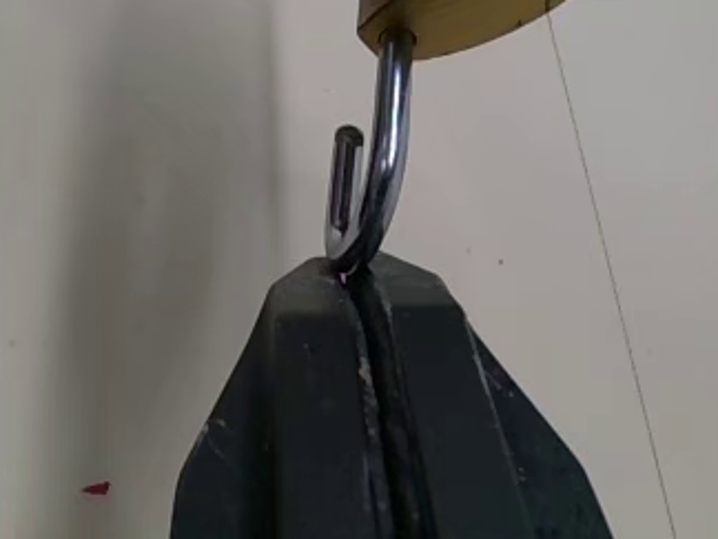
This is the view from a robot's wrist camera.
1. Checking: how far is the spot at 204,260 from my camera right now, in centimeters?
25.1 cm
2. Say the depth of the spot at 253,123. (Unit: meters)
0.292 m
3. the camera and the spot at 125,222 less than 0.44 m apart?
yep
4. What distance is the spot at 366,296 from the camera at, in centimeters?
8.2 cm
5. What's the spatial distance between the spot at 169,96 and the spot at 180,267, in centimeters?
6.2 cm
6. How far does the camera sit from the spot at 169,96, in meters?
0.271 m
